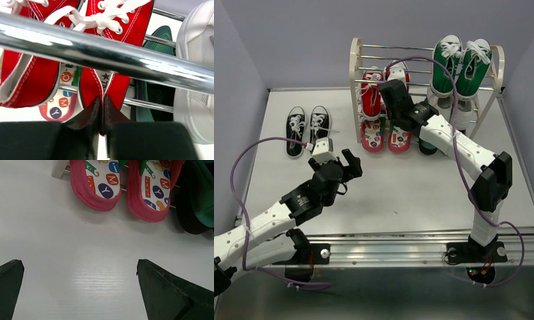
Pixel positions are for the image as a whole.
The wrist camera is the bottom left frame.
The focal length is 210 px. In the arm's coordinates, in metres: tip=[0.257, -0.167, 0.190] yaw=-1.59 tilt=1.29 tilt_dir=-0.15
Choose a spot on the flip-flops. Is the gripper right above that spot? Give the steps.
Flip-flops: at (100, 168)
Spot straight below the gripper: (33, 293)
Gap right in the image: about 0.074 m
Gap up in the image: about 0.190 m
Image right, in the arm's axes = (cos(yaw), sin(yaw)) = (cos(-1.59), sin(-1.59)) = (-0.019, -1.000)
Image up, in the arm's axes = (-sin(yaw), cos(yaw)) = (1.000, -0.019)
Move = gap right * image right + gap up * image up = 0.074 * (-0.019, -1.000) + 0.190 * (1.000, -0.019) = (0.189, -0.078) m
Goal = tip + move = (0.257, -0.167) + (0.189, -0.078) = (0.446, -0.245) m
Length of the move = sqrt(0.189^2 + (-0.078)^2) = 0.204 m
Lined up (within 0.02 m)? 0.204 >= 0.02, so no
